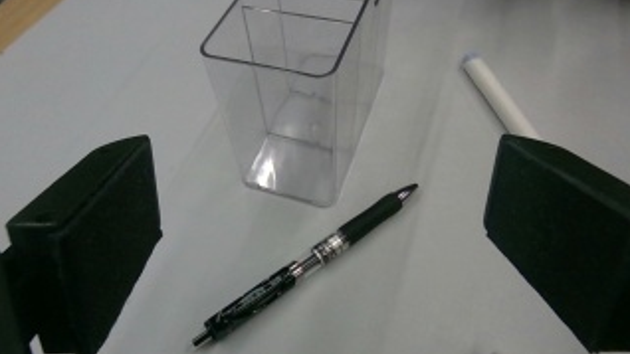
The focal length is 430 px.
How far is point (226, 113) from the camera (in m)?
0.214
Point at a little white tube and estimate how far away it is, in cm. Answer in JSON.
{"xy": [476, 68], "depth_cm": 29.2}
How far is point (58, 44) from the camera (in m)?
0.371
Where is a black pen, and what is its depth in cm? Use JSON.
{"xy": [218, 325], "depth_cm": 20.9}
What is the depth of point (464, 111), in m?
0.285
